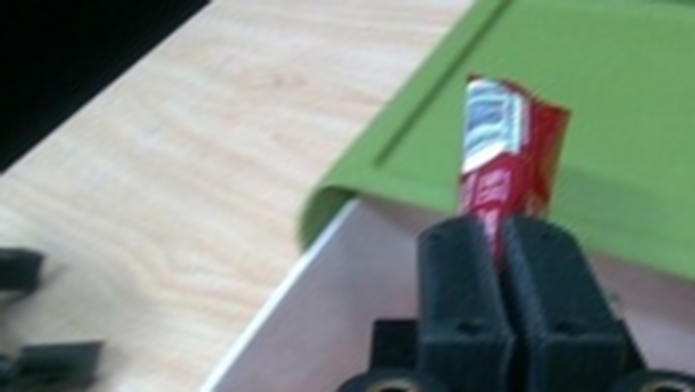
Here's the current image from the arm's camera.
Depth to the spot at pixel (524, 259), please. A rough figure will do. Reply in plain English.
Roughly 0.09 meters.
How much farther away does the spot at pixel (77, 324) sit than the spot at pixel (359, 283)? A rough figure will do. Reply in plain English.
The gap is 0.16 meters.
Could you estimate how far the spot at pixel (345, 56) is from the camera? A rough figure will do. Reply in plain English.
0.52 meters, roughly.
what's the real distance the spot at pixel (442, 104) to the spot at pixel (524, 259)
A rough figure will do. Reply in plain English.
Around 0.16 meters, point to point.
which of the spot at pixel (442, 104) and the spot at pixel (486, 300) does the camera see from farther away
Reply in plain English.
Probably the spot at pixel (442, 104).
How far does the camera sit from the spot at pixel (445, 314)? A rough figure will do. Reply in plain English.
0.08 meters.
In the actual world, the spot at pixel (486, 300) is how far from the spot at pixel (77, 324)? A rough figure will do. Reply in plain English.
About 0.37 meters apart.
